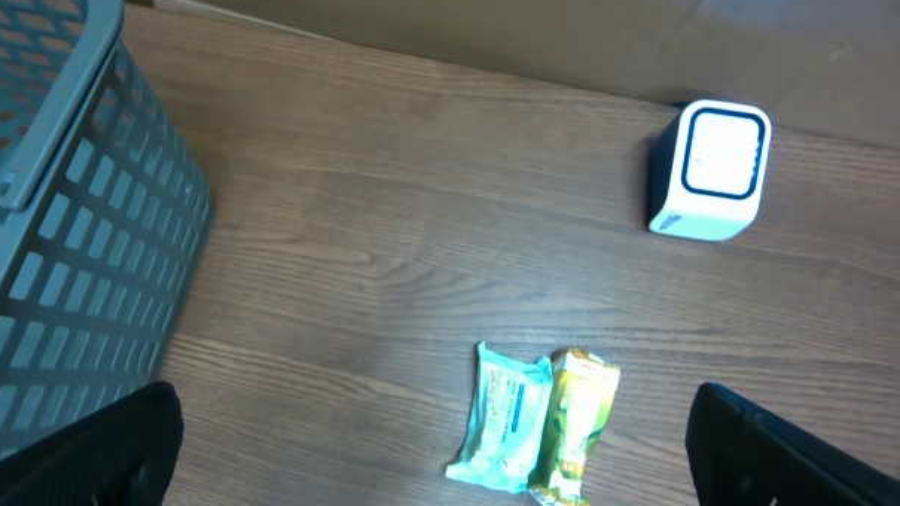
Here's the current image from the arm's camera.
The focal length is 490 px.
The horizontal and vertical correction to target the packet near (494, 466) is 6.1 centimeters right and 29.8 centimeters down.
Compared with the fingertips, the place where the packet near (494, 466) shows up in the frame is lower.
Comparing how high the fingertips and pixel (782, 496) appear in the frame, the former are higher.
